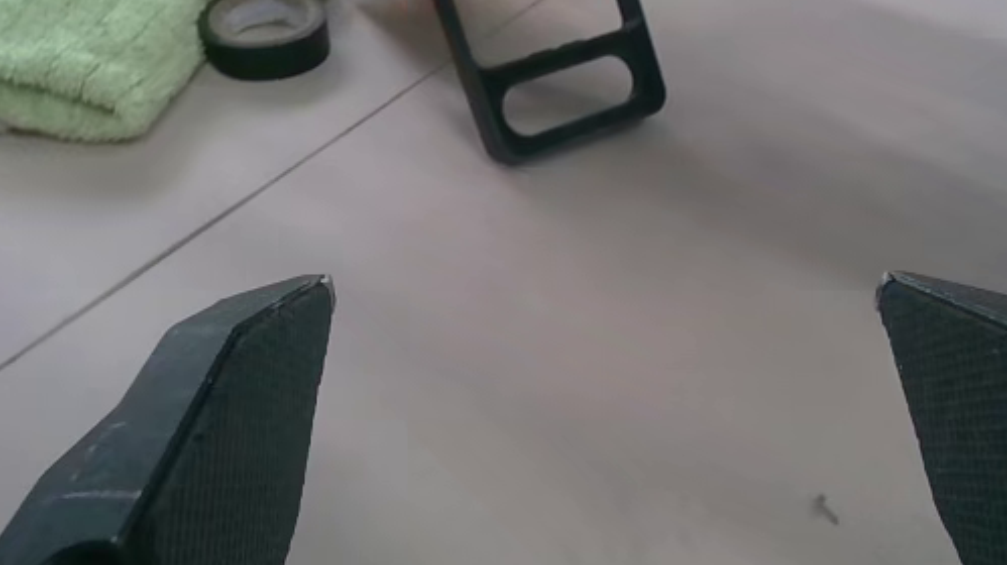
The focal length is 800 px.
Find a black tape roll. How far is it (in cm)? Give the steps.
Pixel: (261, 31)
Edge pixels: (200, 33), (327, 33)
Span in pixels = 327 - 200 = 127 px
Physical span ≈ 4.9 cm
Distance from the camera = focal length × physical span / span in pixels = 800 × 4.9 / 127 = 30.9 cm
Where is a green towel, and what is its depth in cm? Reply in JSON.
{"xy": [59, 37], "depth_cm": 27.5}
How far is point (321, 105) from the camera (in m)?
0.312
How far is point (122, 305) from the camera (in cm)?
23.5
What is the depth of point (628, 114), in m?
0.303
